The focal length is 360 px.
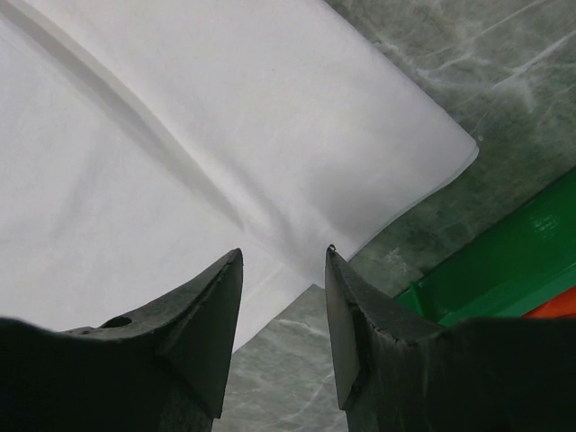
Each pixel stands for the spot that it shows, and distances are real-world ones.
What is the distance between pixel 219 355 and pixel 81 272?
0.598 ft

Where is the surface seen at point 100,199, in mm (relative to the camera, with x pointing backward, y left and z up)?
(-210, 117, 9)

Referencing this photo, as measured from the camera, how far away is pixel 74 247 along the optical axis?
231 millimetres

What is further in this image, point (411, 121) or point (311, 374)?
point (311, 374)

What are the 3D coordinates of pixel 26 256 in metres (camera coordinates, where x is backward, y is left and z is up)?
(-0.238, 0.183, -0.028)

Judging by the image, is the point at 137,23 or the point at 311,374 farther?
the point at 311,374

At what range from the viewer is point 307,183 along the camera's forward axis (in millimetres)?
195

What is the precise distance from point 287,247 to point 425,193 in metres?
0.086

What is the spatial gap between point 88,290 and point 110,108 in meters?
0.138

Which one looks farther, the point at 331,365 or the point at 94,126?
the point at 331,365

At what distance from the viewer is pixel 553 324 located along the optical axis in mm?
34

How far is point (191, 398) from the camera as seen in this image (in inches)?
3.17

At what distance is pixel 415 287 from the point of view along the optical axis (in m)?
0.211

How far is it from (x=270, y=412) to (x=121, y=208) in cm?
21.8

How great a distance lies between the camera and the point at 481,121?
17.2cm

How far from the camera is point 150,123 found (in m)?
0.184

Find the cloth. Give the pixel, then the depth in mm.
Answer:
(180, 135), 186 mm

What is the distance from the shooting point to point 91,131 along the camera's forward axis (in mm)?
189
